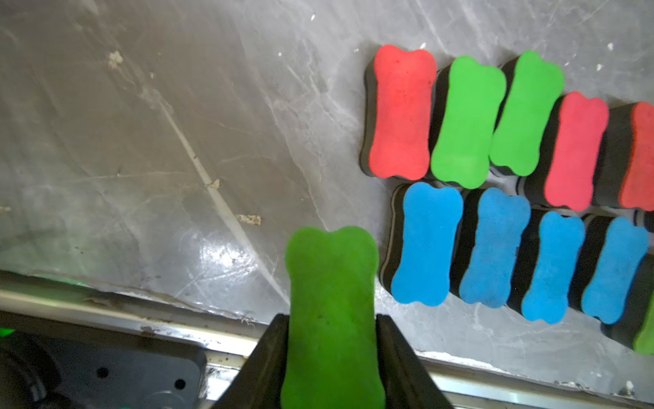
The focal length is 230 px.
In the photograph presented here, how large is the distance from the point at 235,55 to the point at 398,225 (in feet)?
0.466

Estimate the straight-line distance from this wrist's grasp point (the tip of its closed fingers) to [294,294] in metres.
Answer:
0.019

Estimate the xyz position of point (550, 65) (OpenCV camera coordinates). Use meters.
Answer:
(0.146, -0.082, 0.149)

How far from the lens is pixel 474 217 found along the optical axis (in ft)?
0.493

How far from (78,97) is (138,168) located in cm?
4.7

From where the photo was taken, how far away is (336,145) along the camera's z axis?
150mm

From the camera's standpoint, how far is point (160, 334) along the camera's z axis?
0.138m

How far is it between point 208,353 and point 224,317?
0.023m

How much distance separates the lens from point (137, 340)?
13.3 cm

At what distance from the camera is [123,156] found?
13.3cm

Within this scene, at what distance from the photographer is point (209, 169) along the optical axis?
139 millimetres

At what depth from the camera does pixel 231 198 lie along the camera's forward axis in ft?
0.466

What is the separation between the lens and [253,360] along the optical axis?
70 millimetres

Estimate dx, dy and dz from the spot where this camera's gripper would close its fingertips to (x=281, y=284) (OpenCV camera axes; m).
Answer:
(-0.031, 0.003, 0.055)

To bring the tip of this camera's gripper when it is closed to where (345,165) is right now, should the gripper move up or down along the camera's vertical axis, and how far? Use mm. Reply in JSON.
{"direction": "up", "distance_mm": 71}

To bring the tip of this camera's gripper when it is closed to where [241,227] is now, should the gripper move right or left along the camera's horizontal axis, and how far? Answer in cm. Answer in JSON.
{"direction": "left", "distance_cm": 5.5}

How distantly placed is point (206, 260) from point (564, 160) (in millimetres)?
243

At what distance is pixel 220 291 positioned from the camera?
14.4cm

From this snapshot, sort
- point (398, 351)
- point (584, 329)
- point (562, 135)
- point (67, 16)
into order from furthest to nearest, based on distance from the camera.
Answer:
point (584, 329)
point (562, 135)
point (67, 16)
point (398, 351)

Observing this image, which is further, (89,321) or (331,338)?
(89,321)

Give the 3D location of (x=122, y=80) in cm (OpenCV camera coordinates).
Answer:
(-11.8, -6.3, 13.0)

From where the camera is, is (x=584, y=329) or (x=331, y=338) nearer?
(x=331, y=338)

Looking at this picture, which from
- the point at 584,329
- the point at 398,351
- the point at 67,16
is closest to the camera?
the point at 398,351

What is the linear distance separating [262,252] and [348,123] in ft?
0.317

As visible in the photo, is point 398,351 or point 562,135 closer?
point 398,351

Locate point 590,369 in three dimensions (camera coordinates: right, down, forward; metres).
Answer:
(0.219, 0.134, 0.190)

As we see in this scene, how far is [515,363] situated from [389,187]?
16.8 cm
